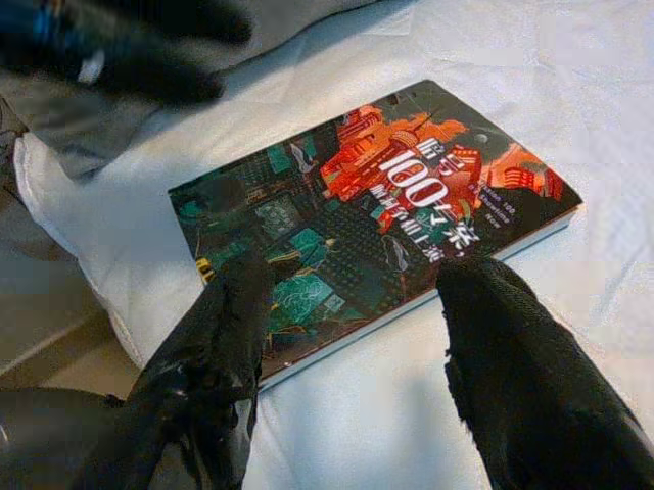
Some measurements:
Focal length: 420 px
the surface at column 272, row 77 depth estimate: 0.347 m
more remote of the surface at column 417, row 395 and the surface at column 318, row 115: The surface at column 318, row 115
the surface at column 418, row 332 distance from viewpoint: 0.212 m
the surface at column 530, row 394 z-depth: 0.064 m
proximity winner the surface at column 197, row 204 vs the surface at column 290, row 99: The surface at column 197, row 204
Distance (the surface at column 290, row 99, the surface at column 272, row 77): 0.038 m
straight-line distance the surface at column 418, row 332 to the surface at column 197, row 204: 0.155 m
